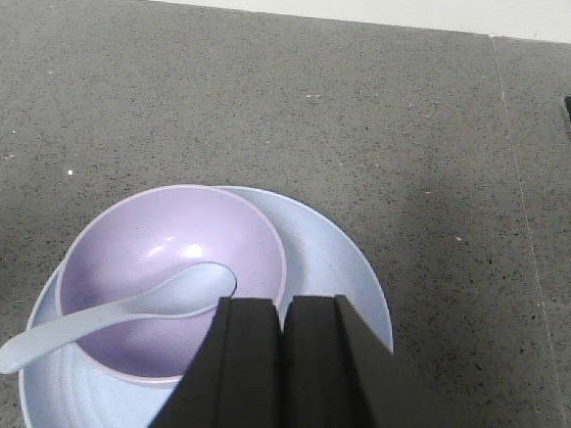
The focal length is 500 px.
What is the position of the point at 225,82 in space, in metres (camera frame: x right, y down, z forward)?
(-0.060, -0.132, 0.505)

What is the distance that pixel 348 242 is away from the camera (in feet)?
1.158

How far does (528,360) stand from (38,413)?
300 millimetres

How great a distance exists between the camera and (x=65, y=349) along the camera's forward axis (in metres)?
0.317

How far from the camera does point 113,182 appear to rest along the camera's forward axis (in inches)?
16.52

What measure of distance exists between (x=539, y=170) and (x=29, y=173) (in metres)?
0.433

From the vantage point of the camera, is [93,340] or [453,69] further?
[453,69]

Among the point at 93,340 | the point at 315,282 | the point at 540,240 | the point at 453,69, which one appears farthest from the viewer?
the point at 453,69

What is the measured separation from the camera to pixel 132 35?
1.810 feet

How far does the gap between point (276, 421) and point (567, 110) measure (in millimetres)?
514

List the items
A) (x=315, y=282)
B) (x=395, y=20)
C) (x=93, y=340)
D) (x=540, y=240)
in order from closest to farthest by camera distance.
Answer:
(x=93, y=340)
(x=315, y=282)
(x=540, y=240)
(x=395, y=20)

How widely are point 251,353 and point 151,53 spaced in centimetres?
50.2

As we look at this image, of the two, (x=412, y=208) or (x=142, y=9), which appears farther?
(x=142, y=9)

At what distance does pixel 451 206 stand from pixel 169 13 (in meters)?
0.389

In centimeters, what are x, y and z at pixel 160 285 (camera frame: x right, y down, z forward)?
(-8.2, 4.7, 33.7)

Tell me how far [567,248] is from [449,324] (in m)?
0.121

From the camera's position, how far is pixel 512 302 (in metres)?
0.361

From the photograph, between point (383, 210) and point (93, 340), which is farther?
point (383, 210)

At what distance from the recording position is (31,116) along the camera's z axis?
1.530 feet

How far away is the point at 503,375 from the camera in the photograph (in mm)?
330

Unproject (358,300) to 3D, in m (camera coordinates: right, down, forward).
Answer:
(0.048, 0.057, 0.336)

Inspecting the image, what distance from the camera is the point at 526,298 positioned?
14.32 inches

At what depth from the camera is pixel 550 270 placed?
1.243 ft
